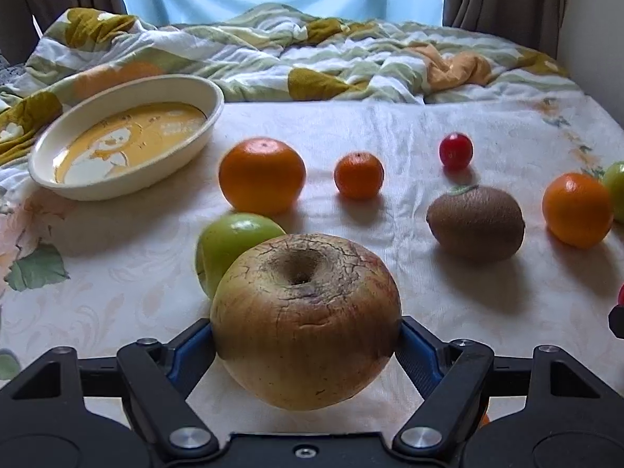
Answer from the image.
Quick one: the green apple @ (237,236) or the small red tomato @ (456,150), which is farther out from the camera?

small red tomato

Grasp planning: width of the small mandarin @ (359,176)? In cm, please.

3.5

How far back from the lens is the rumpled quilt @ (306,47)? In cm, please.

102.5

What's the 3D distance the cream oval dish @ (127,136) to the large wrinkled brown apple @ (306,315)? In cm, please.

32.2

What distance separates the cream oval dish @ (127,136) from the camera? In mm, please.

354

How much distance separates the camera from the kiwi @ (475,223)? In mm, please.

214

